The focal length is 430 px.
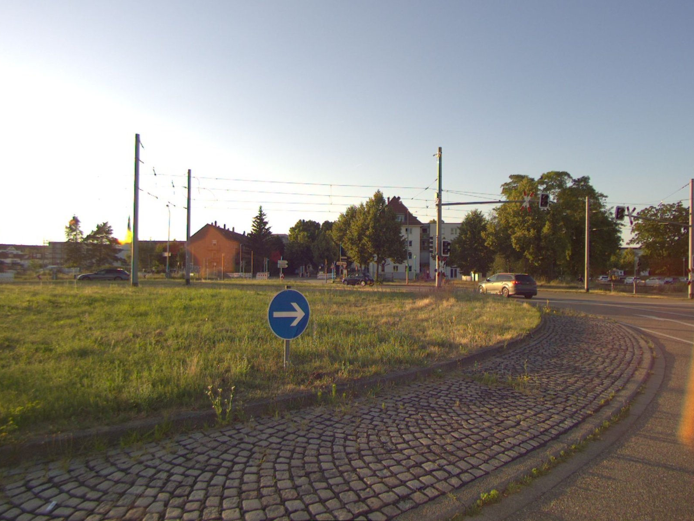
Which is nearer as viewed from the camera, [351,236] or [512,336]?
[512,336]

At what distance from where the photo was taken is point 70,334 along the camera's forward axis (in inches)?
261

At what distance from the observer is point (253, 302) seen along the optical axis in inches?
456

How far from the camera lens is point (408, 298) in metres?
16.6

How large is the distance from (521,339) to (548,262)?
52.0 metres

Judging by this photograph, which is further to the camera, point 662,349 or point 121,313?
point 121,313

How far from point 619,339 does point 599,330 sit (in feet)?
3.72

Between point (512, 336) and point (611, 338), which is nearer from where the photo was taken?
point (512, 336)

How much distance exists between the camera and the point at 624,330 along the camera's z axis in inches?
404

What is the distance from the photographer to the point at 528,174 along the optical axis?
5523cm

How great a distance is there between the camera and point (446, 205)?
1150 inches

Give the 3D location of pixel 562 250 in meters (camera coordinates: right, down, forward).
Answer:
(25.84, -1.19, 51.84)

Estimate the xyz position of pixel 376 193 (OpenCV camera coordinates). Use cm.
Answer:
(399, -880, 5903)

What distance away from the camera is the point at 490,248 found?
59.3 m

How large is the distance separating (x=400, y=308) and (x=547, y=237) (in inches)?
1488

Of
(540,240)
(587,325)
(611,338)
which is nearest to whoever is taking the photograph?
(611,338)

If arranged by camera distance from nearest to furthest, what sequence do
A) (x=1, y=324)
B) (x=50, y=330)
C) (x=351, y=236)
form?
(x=50, y=330) → (x=1, y=324) → (x=351, y=236)

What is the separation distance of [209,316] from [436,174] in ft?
66.7

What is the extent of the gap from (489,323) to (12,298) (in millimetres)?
12303

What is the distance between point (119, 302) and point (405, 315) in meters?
7.25

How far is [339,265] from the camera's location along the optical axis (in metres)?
72.2

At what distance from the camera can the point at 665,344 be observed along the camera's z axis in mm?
8678

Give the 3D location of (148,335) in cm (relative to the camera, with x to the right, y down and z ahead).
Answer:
(-315, 114, 667)
